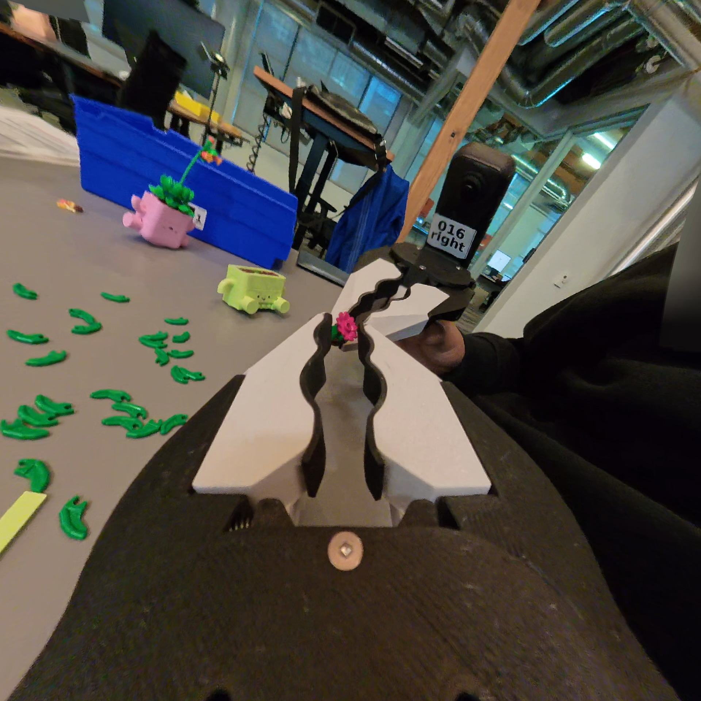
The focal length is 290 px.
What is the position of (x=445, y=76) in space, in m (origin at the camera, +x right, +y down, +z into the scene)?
(1.221, -3.505, 3.762)

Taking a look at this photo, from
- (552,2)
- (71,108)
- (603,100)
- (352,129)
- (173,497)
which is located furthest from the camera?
(603,100)

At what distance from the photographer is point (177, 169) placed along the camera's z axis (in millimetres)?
394

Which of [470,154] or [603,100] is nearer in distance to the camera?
[470,154]

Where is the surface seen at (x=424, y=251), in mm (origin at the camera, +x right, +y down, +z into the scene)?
(65, -88, 261)

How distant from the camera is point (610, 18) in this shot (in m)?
2.170

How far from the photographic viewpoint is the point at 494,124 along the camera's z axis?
493.6 cm

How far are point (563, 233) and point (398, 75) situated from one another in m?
4.428

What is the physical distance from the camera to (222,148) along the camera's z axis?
14.752 feet

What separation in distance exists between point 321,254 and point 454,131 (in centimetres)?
150.4

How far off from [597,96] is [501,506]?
455.2 cm

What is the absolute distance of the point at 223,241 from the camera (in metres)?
0.457

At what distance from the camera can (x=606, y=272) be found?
2.702 m

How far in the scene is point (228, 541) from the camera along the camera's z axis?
0.168 feet

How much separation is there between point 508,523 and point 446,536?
0.050 feet

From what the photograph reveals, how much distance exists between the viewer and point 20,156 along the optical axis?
0.393m

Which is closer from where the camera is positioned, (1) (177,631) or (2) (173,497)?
(1) (177,631)

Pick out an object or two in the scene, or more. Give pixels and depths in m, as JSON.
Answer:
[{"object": "pink pot", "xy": [161, 222], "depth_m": 0.349}, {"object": "lime-green pot", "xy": [253, 290], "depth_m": 0.329}, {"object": "tiny flower sprig", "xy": [346, 327], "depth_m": 0.151}, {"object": "grey table", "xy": [95, 265], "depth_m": 0.278}, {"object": "blue bin", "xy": [235, 212], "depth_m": 0.431}]
